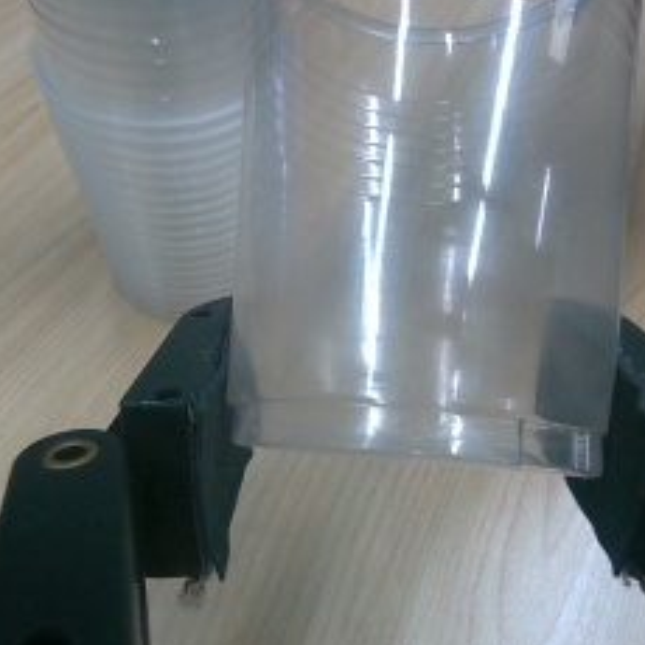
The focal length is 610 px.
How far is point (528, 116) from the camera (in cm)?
7.6
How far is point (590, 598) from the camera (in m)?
0.182
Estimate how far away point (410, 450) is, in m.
0.076
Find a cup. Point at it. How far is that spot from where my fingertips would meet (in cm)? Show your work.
Where the fingertips would meet: pixel (397, 360), depth ≈ 11.2 cm
Cup: pixel (438, 113), depth ≈ 7.6 cm
Forward = object depth - fingertip depth = 7.6 - 11.2 = -3.6 cm
Right of the fingertips ≈ 0.2 cm
Down from the fingertips ≈ -3.3 cm
Straight-line distance = sqrt(forward^2 + right^2 + down^2) = sqrt((-3.6)^2 + 0.2^2 + (-3.3)^2) = 4.9 cm
